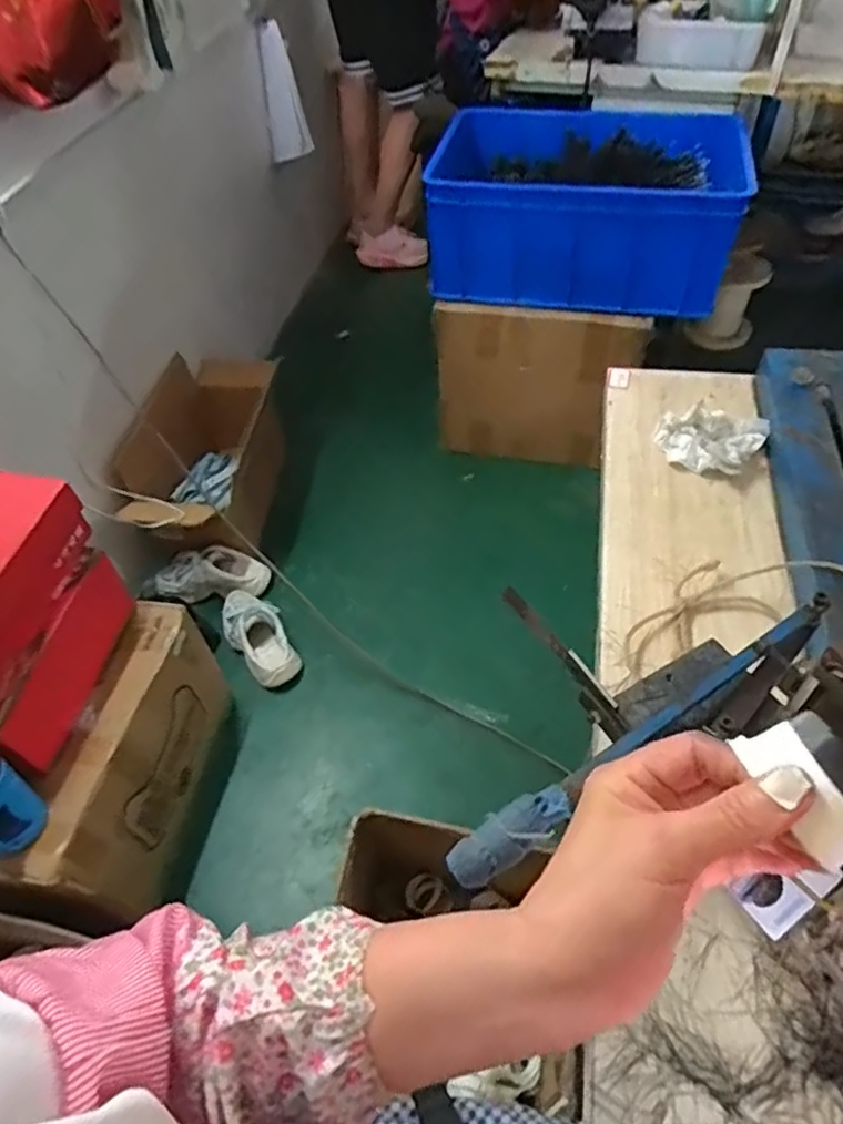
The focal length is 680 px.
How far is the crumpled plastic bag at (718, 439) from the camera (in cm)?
68.4
